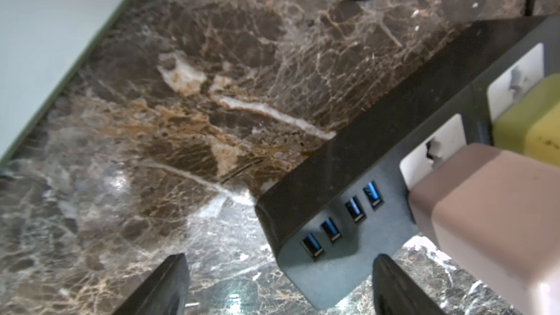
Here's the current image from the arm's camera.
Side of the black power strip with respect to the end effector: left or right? right
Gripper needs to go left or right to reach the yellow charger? right
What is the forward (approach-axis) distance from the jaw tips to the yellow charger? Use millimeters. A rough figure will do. around 17 millimetres
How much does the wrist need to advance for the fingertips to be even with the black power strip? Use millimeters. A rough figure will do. around 6 millimetres
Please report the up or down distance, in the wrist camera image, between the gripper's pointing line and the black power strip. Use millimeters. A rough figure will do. 20 millimetres up
